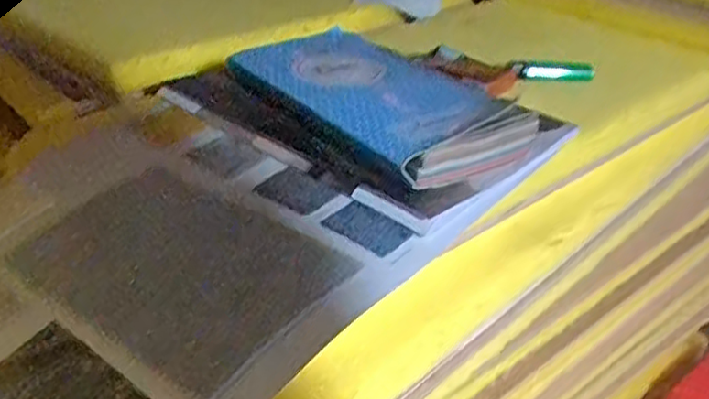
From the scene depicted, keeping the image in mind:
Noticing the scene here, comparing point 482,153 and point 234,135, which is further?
point 234,135

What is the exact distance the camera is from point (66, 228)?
0.443 metres

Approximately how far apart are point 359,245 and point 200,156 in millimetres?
154

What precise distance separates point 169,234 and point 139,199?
4.4 centimetres

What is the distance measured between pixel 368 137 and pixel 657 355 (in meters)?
1.022

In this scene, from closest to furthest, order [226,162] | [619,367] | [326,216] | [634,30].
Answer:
[326,216] → [226,162] → [634,30] → [619,367]

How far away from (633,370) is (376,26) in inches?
31.15

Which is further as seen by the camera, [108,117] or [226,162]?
[108,117]

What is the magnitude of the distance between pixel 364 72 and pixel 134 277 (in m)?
0.242

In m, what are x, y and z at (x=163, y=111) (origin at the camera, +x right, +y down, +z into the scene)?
(-0.158, -0.073, 0.561)

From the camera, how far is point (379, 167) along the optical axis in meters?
0.442

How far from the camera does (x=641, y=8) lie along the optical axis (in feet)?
2.069

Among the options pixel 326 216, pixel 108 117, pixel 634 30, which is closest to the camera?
pixel 326 216

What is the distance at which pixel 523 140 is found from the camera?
46.4 cm

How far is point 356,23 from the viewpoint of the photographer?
41.40 inches

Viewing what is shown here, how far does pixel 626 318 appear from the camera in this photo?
87.5 cm

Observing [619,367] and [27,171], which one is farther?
[619,367]

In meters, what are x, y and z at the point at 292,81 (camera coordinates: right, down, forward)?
(-0.049, -0.093, 0.535)

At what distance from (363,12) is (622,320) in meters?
0.570

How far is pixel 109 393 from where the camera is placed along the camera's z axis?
336 mm

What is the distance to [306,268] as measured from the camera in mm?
404

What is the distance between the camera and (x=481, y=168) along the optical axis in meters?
0.457

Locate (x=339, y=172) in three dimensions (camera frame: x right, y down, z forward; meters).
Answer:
(-0.010, -0.019, 0.466)
